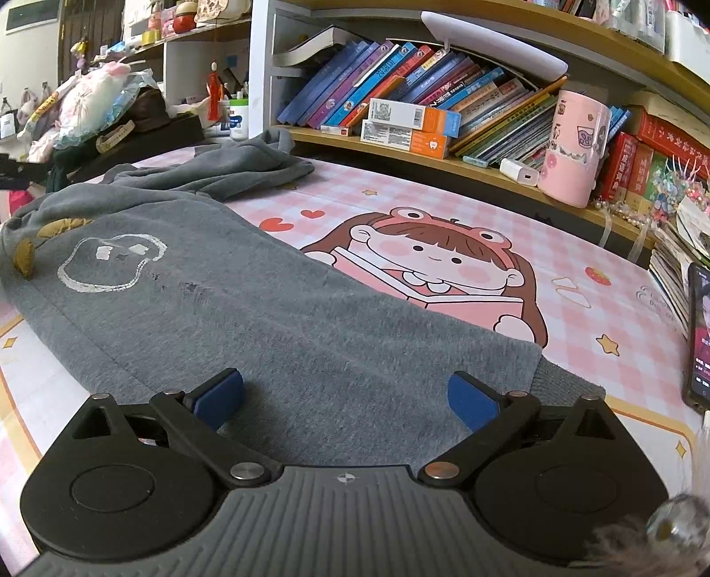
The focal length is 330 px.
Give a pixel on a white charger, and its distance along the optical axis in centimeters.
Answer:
(519, 173), 41.5 centimeters

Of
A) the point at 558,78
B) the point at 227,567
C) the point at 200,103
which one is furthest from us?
the point at 200,103

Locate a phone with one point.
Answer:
[701,337]

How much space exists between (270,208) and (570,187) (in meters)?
0.40

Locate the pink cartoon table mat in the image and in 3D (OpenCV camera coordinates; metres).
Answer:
[577,284], at (0.239, -0.011, 0.276)

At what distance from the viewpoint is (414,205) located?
39.2 centimetres

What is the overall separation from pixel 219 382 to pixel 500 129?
54.2cm

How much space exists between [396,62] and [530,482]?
24.14 inches

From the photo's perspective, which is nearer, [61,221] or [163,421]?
[163,421]

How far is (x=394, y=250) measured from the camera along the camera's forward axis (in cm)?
29.0

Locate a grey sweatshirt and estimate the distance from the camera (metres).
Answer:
[249, 306], 0.170 metres

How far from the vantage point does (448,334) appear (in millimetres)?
164

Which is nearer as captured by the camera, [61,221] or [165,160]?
[61,221]

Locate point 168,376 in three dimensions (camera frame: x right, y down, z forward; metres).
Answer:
(-0.080, 0.037, 0.134)

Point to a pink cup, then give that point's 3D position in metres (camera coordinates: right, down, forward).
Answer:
(573,147), at (0.313, -0.202, 0.337)

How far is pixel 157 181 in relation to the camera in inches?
13.46

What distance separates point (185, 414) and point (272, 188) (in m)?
0.38

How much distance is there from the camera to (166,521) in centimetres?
3.8

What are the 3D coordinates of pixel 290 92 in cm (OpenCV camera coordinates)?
(-11.1, -43.3, 60.6)

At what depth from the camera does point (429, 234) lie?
12.79 inches

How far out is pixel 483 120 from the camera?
0.45 m

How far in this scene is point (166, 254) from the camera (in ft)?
0.77
